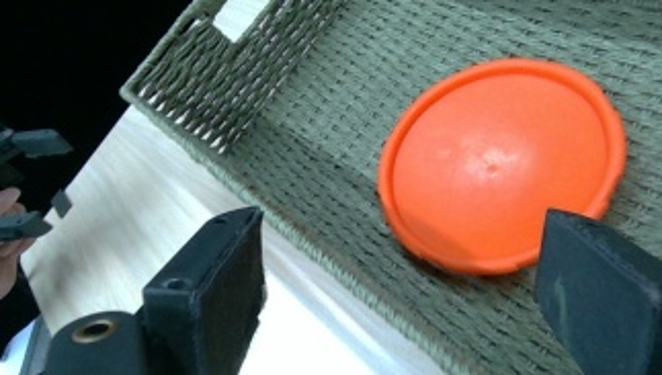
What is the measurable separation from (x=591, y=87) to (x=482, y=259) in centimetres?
12.1

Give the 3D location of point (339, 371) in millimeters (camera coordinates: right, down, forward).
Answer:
(6, 122, 290)

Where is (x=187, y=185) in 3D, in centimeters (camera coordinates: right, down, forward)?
(-14.5, -0.2, 46.1)

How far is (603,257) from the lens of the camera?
0.07m

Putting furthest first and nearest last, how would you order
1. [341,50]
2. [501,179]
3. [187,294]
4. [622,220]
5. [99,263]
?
1. [99,263]
2. [341,50]
3. [501,179]
4. [622,220]
5. [187,294]

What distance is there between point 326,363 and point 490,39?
26.4 cm

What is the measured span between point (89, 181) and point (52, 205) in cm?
10.6

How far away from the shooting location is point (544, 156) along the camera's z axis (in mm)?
263

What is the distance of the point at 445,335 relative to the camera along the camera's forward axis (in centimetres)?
26.3

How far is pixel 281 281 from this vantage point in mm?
346

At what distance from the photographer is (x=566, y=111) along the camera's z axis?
0.27m

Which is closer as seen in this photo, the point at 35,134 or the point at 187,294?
the point at 187,294

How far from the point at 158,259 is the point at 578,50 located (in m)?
0.40

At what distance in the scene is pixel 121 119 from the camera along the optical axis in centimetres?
58.8

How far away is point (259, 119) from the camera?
0.43 m

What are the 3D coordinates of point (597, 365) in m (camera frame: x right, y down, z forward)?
(0.048, 0.032, 0.076)

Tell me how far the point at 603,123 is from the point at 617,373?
0.715 feet

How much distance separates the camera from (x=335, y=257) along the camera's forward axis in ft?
0.62

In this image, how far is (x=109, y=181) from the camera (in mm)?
541

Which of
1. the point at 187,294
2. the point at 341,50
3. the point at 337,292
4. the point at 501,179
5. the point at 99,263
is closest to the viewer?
the point at 187,294

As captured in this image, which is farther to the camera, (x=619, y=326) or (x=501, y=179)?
(x=501, y=179)

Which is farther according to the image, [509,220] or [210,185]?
[210,185]

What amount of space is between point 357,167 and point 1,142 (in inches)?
12.60
